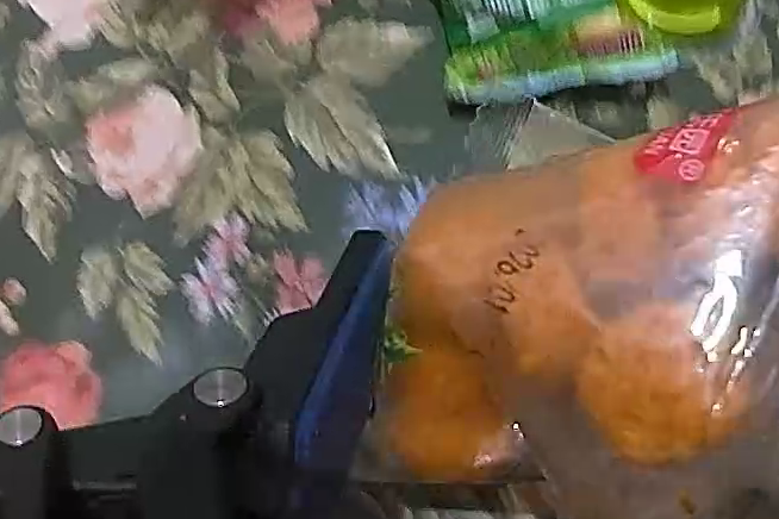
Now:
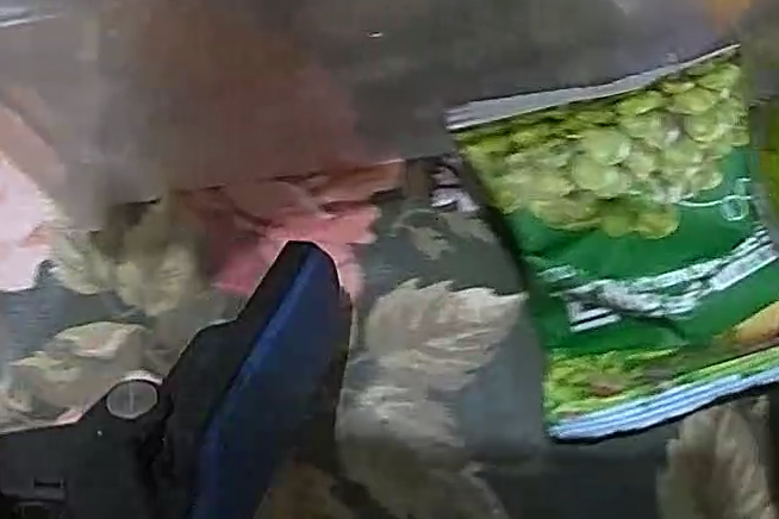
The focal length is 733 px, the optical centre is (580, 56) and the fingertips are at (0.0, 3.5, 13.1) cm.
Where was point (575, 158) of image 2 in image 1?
out of view
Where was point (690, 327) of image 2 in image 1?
[544, 29]
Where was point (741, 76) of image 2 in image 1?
out of view
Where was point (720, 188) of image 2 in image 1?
out of view
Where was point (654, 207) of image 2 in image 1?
out of view
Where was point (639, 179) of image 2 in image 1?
out of view
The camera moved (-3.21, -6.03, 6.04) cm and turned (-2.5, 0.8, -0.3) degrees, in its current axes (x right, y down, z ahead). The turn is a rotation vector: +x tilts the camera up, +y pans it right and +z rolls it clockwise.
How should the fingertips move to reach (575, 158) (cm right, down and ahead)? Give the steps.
Match in image 1: out of view, so can't triangulate
Depth ≈ 12.3 cm
Right of the camera = (x - centre x) · depth / focal length = (575 - 580) · 12.3 / 733 = -0.1 cm
Down from the camera = (y - centre y) · depth / focal length = (158 - 56) · 12.3 / 733 = 1.7 cm
From the fingertips = (right, down, depth) - fingertips = (-0.1, 1.7, 12.3) - (0.0, 3.5, 13.1) = (-0.1, -1.8, -0.8) cm
Would closing now pinch that exact spot? no
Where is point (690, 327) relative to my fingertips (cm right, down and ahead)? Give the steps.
Match in image 1: (544, 29)
Lens distortion: significant, but it mostly cancels in the depth
With the camera's turn undone = (544, 29) rotated by (2.5, -0.8, 0.3) degrees = (534, -3)
Disparity in y = -3 - 327 = -330 px
Pixels from centre = -3 - 56 = -59 px
Depth = (focal length · move down - pixels from centre · move ahead) / disparity = (733 · (-6.03) - (-59) · 6.04) / (-330) = (-4419.99 - (-356.36)) / (-330) = -4063.63 / (-330) = 12.3 cm
Right of the camera ≈ 2.0 cm
Down from the camera ≈ 4.8 cm
From the fingertips = (right, down, depth) - fingertips = (2.0, 4.8, 12.3) - (0.0, 3.5, 13.1) = (2.0, 1.3, -0.8) cm
Would closing now pinch that exact spot? maybe
